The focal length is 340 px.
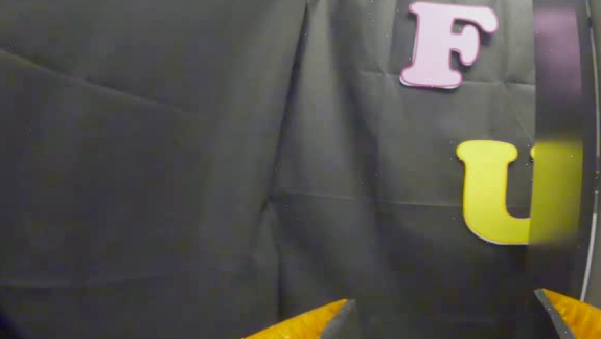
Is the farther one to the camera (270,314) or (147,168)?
(270,314)

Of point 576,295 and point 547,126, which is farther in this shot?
point 547,126

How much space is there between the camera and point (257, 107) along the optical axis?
88.0cm

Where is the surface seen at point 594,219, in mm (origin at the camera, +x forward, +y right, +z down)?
(250, 301, 74)

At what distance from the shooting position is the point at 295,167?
0.941 metres

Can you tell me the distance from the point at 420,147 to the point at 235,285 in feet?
2.109

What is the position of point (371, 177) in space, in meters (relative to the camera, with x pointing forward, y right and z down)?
(0.889, 0.191, 0.025)

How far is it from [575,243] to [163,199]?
674 millimetres

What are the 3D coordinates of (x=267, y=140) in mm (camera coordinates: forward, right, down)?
(924, -95, -86)

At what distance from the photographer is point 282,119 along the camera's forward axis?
0.973 meters

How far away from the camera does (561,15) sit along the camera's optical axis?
0.989 feet

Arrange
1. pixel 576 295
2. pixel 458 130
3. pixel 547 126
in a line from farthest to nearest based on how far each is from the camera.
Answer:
pixel 458 130 → pixel 547 126 → pixel 576 295

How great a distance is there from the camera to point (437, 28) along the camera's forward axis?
2.892ft

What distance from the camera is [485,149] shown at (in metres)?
0.792

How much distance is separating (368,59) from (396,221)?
1.779 ft

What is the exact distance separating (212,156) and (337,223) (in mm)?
384

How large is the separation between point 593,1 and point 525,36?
69.5 cm

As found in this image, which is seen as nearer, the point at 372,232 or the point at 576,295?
the point at 576,295

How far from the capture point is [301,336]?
0.122 metres

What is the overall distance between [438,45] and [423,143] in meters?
0.355

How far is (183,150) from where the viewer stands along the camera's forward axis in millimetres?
674

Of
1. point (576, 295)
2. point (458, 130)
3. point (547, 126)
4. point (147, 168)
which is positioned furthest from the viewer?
point (458, 130)

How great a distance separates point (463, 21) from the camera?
860 mm
